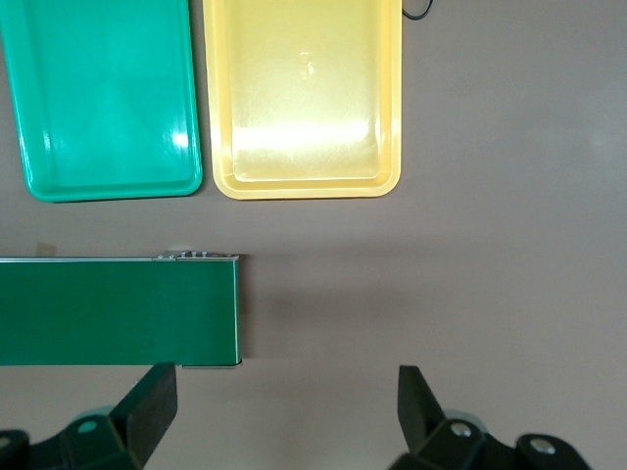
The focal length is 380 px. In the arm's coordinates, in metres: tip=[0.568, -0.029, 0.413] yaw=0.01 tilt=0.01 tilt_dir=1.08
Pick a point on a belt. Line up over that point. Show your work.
Belt: pixel (117, 308)
Going straight down, the gripper lands at: (305, 245)
Gap right in the image ≈ -0.258 m
Gap up in the image ≈ -0.076 m
Image right, in the arm's axes = (cos(yaw), sin(yaw)) = (cos(0.01), sin(0.01)) = (1.000, 0.010)
Image up, in the arm's axes = (-sin(yaw), cos(yaw)) = (-0.010, 1.000)
Move = gap right × image right + gap up × image up = -0.258 × (1.000, 0.010) + (-0.076) × (-0.010, 1.000) = (-0.257, -0.079) m
Goal = tip + move = (0.568, -0.029) + (-0.257, -0.079) = (0.311, -0.108) m
Distance to move = √((-0.257)² + (-0.079)²) = 0.269 m
Lined up to begin with (within 0.02 m)? 0.269 ≥ 0.02, so no
